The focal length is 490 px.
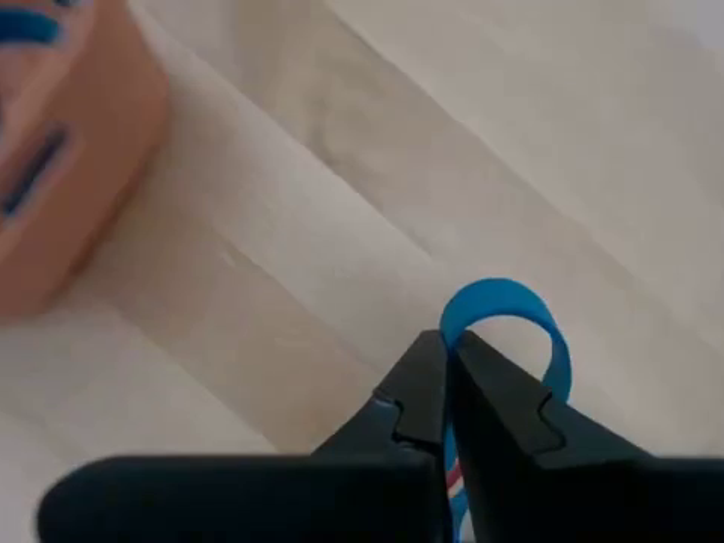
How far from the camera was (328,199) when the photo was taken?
7.71 inches

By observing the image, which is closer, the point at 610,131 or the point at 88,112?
the point at 88,112

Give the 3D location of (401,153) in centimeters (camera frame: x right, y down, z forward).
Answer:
(1.6, -4.7, 19.6)

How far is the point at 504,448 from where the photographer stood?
67mm

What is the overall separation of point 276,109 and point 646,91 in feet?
0.498

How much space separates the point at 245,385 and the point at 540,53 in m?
0.178

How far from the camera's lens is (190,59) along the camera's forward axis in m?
0.202

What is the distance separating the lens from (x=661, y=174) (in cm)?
19.0

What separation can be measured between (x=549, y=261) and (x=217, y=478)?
0.177 metres

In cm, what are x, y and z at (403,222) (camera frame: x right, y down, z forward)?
(1.7, -1.9, 19.4)

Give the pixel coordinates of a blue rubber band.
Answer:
(506, 320)

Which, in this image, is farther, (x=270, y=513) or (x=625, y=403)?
(x=625, y=403)

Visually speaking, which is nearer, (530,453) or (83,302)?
(530,453)

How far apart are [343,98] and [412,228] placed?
0.194 feet

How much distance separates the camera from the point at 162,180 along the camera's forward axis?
0.199 m

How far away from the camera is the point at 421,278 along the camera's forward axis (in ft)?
0.631

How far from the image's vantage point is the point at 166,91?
0.617 feet

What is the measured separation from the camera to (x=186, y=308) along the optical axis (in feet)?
0.642
